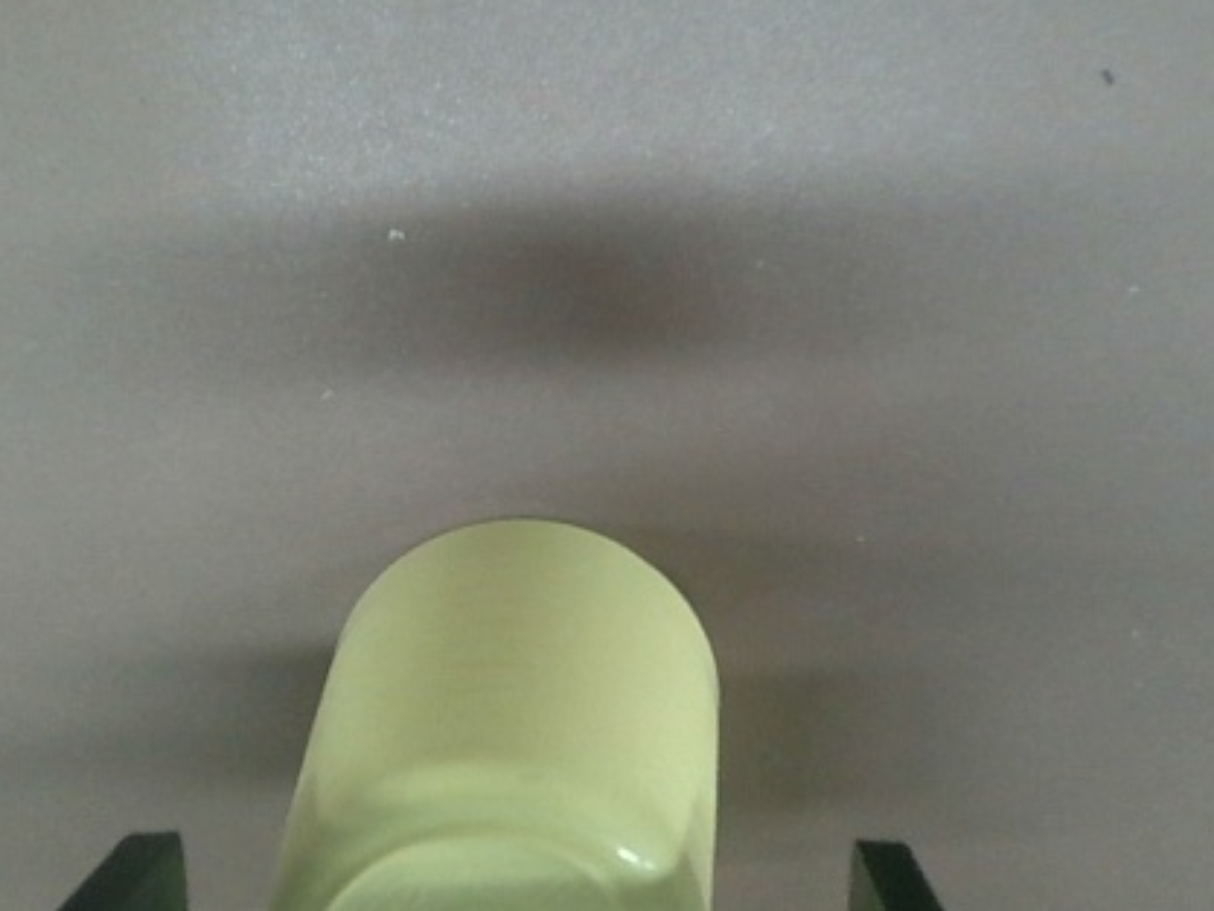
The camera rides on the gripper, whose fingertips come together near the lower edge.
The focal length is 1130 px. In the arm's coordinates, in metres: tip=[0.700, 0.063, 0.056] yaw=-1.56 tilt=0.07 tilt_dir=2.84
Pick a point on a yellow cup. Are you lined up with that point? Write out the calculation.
Yellow cup: pixel (508, 880)
Going straight down, the gripper lands at: (529, 868)
Offset right in the picture ≈ -0.001 m
Offset up in the picture ≈ 0.014 m
Picture right, in the arm's axes = (cos(yaw), sin(yaw)) = (cos(-1.56), sin(-1.56)) = (0.011, -1.000)
Picture up, in the arm's axes = (-sin(yaw), cos(yaw)) = (1.000, 0.011)
Move = offset right × picture right + offset up × picture up = -0.001 × (0.011, -1.000) + 0.014 × (1.000, 0.011) = (0.014, 0.001) m
Target = tip + move = (0.700, 0.063) + (0.014, 0.001) = (0.714, 0.064) m
Distance to move = √(0.014² + 0.001²) = 0.014 m
Lined up (within 0.02 m)? 0.014 < 0.02, so yes
